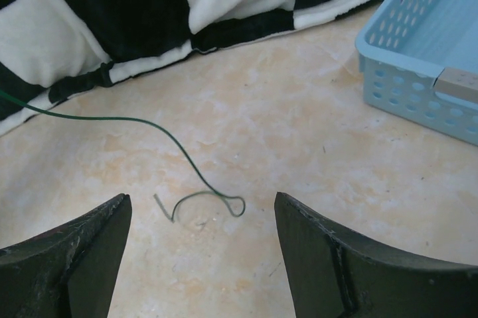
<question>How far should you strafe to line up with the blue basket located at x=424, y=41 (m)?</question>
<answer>0.220 m to the right</answer>
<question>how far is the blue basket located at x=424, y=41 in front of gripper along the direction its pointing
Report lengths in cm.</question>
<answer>~19.6 cm</answer>
